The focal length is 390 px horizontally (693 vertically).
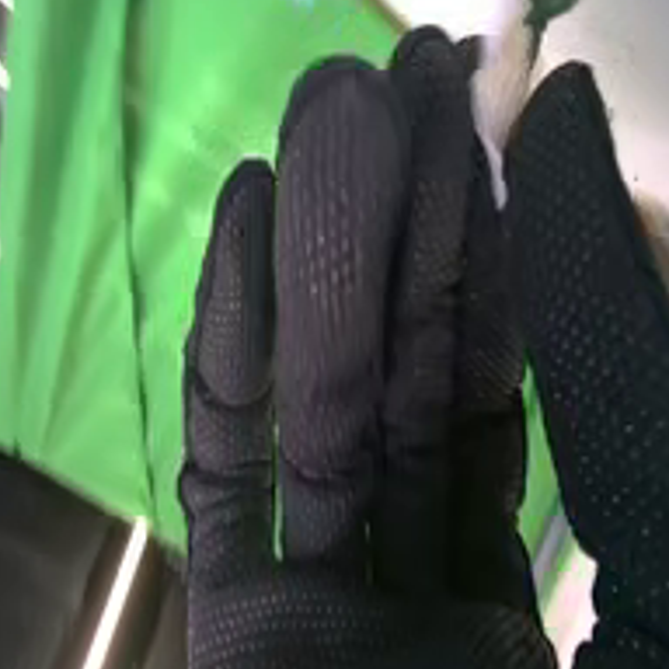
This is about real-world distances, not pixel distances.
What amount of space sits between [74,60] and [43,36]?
6.3 centimetres

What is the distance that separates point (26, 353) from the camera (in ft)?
3.708

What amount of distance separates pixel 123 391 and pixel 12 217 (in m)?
0.364

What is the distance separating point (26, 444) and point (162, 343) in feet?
1.388

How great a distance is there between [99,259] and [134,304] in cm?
10.5

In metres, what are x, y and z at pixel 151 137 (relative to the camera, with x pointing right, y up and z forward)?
(-0.476, 0.289, 1.061)

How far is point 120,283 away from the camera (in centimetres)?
110.1

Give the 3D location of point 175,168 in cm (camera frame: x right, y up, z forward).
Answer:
(-42.3, 24.9, 108.4)

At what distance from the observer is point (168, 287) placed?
1.131 m

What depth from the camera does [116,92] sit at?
1.019m

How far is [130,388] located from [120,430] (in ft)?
0.237

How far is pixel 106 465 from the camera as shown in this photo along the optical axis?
113.6cm

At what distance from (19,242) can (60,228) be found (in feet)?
0.346

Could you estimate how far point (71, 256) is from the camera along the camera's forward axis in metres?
1.082

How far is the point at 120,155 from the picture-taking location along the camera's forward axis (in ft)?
3.432

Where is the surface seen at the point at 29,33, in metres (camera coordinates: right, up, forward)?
(-0.725, 0.404, 0.987)

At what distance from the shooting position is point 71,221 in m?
1.073

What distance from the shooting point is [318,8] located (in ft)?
3.417
